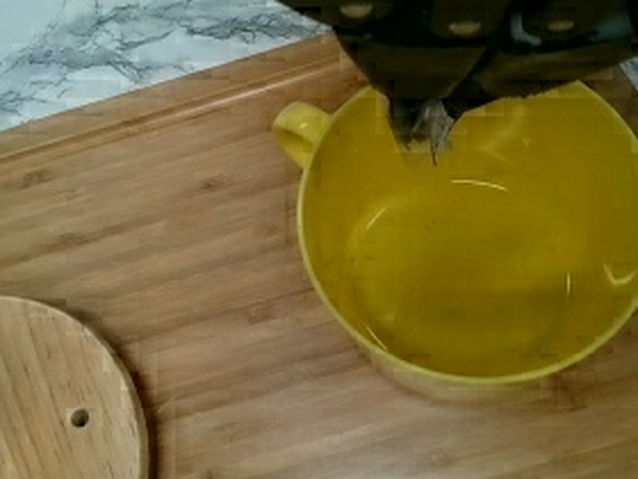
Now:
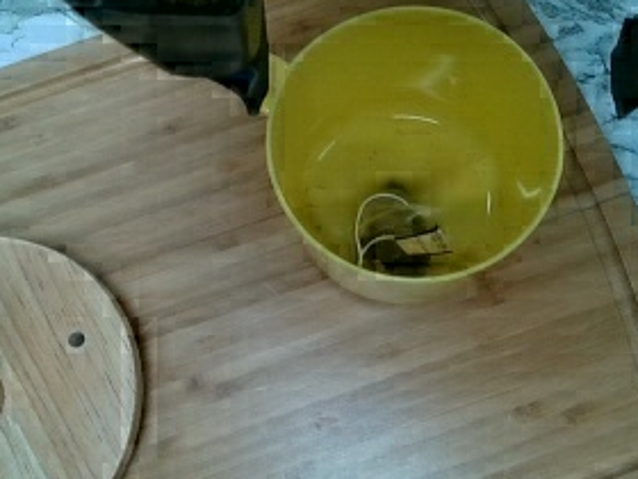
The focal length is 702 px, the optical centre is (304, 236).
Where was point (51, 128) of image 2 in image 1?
[84, 183]
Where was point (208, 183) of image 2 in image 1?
[244, 248]
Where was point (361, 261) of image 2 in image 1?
[409, 349]
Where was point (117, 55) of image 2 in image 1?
[157, 110]
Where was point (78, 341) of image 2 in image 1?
[82, 420]
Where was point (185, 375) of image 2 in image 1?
[201, 467]
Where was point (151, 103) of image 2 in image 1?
[191, 159]
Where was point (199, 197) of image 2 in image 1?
[233, 263]
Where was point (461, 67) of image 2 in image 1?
[535, 125]
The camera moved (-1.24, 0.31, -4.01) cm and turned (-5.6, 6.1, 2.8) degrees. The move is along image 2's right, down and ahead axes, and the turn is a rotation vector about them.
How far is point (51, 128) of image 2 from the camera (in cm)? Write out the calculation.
In image 1: (84, 183)
Lens distortion: small
Without the rotation = (84, 183) rotated by (5.6, -6.1, -2.8) degrees = (-9, 123)
Shift in x = -9 - 51 = -60 px
Pixels from centre = -9 - 304 = -313 px
Depth = (focal length * move right - pixels from centre * move ahead) / shift = (702 * (-1.24) - (-313) * (-4.01)) / (-60) = (-870.48 - 1255.13) / (-60) = -2125.61 / (-60) = 35.4 cm
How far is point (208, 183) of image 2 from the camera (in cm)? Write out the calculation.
In image 1: (244, 248)
Lens distortion: small
Without the rotation = (244, 248) rotated by (5.6, -6.1, -2.8) degrees = (166, 184)
Shift in x = 166 - 208 = -42 px
Pixels from centre = 166 - 304 = -138 px
Depth = (focal length * move right - pixels from centre * move ahead) / shift = (702 * (-1.24) - (-138) * (-4.01)) / (-42) = (-870.48 - 553.38) / (-42) = -1423.86 / (-42) = 33.9 cm
